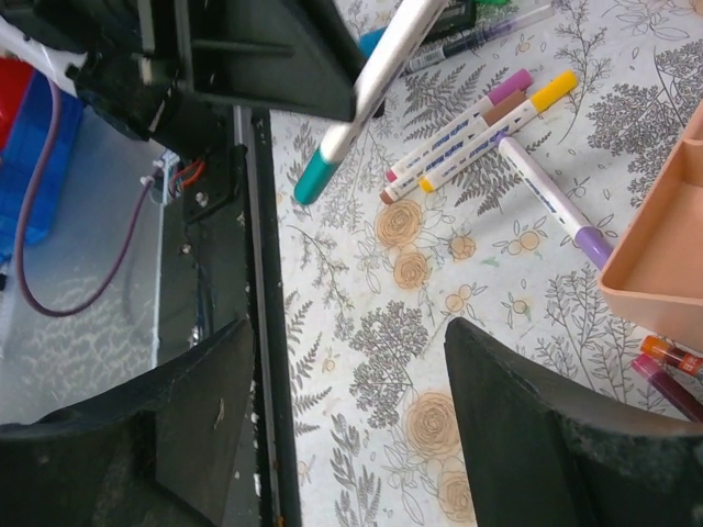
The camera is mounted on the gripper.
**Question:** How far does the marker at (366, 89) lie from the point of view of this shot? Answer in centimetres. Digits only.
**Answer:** 18

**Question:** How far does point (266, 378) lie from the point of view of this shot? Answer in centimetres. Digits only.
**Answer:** 37

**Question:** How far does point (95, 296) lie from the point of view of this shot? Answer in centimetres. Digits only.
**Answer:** 55

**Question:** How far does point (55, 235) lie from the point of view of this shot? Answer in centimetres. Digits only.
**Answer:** 69

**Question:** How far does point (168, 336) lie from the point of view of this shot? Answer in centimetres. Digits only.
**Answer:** 46

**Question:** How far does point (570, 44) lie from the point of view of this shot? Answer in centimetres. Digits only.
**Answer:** 33

